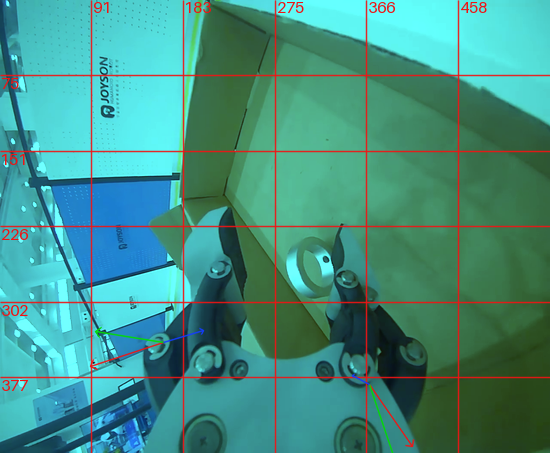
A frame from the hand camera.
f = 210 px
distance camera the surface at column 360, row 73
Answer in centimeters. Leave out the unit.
13.1
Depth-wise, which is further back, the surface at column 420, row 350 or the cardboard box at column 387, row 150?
cardboard box at column 387, row 150
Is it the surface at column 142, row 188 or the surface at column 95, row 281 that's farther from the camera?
surface at column 95, row 281
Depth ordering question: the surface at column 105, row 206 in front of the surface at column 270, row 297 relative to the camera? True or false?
False.
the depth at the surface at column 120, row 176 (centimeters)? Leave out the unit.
158.6
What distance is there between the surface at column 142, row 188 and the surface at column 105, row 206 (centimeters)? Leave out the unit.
32.9
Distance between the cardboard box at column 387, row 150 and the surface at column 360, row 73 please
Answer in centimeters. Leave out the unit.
5.5
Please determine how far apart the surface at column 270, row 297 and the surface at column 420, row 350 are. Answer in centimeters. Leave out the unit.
15.5
